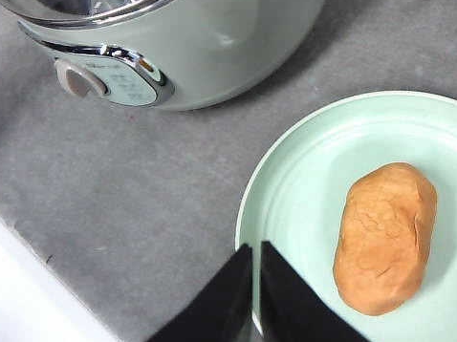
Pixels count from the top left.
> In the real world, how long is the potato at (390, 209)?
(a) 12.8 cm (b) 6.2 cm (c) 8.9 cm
c
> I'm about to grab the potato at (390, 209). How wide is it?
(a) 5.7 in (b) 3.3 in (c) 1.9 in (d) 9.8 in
c
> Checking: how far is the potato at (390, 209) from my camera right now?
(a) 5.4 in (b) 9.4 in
b
